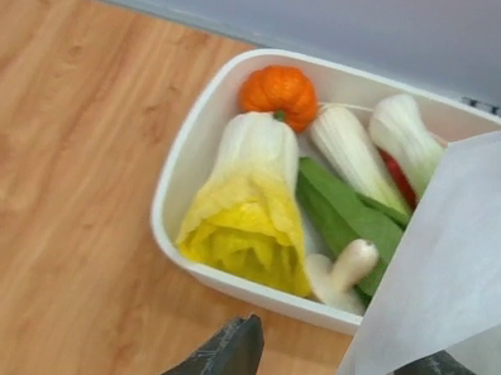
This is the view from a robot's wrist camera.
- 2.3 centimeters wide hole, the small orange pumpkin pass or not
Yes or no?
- No.
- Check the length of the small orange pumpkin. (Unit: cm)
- 7.7 centimeters.
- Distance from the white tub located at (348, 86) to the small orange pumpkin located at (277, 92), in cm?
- 8.2 centimeters.
